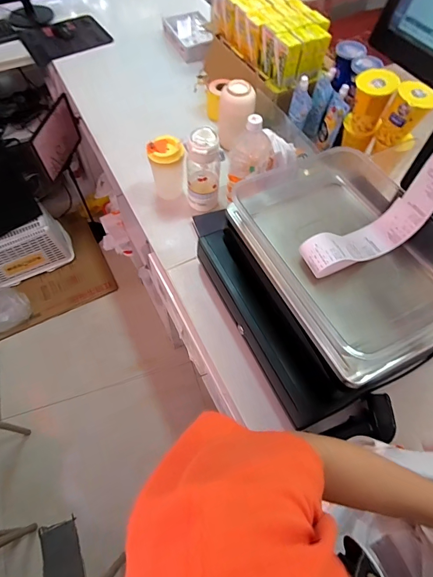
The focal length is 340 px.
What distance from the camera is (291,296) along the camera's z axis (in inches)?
21.26

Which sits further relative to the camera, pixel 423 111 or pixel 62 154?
pixel 62 154

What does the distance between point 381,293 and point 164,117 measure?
81.9cm

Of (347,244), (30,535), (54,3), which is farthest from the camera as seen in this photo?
(54,3)

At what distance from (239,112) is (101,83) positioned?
1.668 feet

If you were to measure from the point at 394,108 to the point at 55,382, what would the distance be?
1473mm

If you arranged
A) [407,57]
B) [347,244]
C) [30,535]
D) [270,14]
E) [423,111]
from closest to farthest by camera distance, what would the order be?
[407,57], [347,244], [423,111], [270,14], [30,535]

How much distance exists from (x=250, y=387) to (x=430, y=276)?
0.362 m

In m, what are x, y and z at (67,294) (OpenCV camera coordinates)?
(-0.679, 0.029, 1.503)

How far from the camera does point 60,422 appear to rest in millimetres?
1361

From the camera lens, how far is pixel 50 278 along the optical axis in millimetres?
1473

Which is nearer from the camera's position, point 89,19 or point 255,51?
point 255,51

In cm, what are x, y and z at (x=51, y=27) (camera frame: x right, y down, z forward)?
(-57.2, -90.0, 114.9)

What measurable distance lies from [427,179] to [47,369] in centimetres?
144.4

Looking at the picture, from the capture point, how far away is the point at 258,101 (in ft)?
2.799

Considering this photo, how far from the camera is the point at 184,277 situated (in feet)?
2.431

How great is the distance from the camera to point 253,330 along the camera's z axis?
0.610 m

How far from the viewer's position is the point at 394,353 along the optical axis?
51.0 cm

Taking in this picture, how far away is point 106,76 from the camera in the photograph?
1.054 metres

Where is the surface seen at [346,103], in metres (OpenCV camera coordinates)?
(0.308, -0.438, 0.818)

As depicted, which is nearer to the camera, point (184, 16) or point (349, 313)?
point (349, 313)

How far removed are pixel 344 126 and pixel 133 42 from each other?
813 millimetres

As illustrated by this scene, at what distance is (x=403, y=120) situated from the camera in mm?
738
